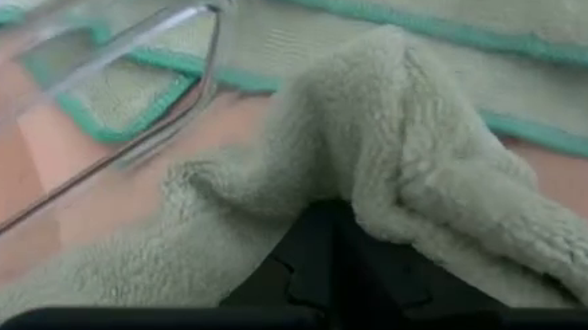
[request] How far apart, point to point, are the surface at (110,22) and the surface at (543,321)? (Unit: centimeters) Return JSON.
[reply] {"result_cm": 16.3}
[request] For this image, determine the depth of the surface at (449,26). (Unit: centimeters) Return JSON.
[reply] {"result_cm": 14.6}
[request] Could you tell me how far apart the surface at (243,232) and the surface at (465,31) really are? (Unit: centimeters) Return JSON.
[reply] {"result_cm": 9.8}
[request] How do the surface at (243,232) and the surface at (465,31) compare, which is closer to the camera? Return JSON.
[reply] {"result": "surface at (243,232)"}
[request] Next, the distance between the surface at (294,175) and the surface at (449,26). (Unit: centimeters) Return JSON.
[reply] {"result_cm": 8.1}
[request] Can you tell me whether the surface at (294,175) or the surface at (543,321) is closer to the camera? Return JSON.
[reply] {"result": "surface at (543,321)"}
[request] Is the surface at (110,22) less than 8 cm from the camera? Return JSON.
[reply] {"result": false}
